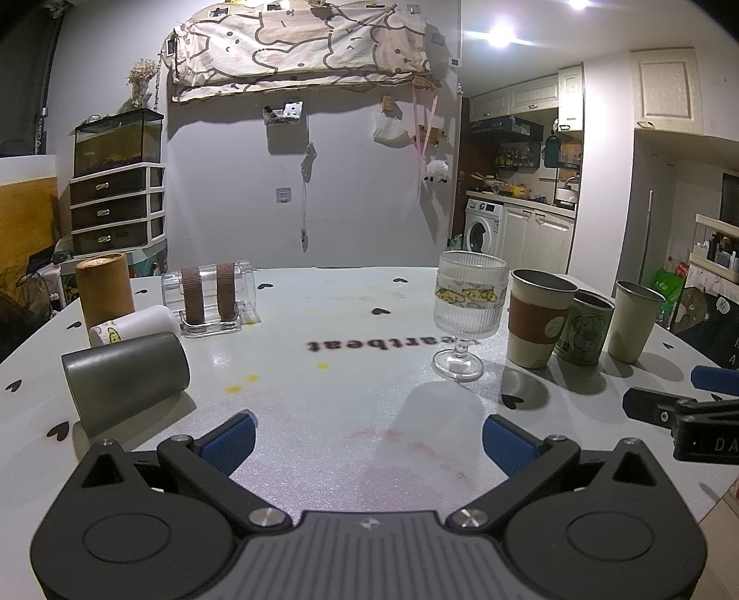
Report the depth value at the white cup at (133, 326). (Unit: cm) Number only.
29.6
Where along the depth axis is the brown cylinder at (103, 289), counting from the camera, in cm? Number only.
29.8
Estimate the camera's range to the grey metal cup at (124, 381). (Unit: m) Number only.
0.231
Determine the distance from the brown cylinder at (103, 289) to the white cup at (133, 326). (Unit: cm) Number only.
6.8
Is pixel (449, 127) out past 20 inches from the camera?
yes
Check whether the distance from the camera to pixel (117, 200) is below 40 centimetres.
no
